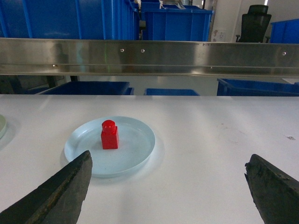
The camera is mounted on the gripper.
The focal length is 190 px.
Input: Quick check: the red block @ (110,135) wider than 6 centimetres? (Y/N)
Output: N
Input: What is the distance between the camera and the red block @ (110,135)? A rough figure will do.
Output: 37 centimetres
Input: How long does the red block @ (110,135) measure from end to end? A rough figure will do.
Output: 6 centimetres
